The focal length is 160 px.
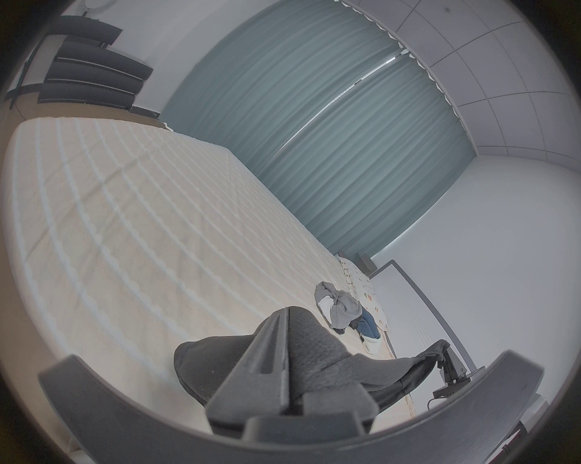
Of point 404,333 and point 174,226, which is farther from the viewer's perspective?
point 404,333

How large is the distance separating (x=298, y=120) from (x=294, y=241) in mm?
1271

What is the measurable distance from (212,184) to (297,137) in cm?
118.3

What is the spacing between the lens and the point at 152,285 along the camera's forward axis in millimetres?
212

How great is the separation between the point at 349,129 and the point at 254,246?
5.075 ft

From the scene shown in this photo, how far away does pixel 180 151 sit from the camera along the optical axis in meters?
0.578

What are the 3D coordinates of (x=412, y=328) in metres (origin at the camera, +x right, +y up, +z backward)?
(0.901, -0.711, -0.857)

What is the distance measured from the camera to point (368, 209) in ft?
5.425

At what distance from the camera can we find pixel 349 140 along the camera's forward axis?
4.624ft

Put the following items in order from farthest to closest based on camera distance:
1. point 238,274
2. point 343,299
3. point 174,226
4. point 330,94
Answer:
1. point 330,94
2. point 343,299
3. point 238,274
4. point 174,226

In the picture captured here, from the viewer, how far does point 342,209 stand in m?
1.680

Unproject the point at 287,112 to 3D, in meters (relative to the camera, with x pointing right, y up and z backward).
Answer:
(-0.025, 1.221, -1.360)

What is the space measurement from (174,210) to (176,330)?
30.7cm

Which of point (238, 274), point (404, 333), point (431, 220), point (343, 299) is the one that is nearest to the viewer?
point (238, 274)

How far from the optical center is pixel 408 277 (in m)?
1.209

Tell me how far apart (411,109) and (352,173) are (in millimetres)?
1089

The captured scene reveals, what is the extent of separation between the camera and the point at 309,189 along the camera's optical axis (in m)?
1.629

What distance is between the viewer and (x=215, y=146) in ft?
3.409

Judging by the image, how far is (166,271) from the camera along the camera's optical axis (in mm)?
253

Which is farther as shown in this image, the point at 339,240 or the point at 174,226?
the point at 339,240

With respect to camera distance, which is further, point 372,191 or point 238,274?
point 372,191

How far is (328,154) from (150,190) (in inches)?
60.86

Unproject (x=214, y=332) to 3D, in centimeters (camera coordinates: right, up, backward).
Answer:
(-14.3, -18.9, -24.6)
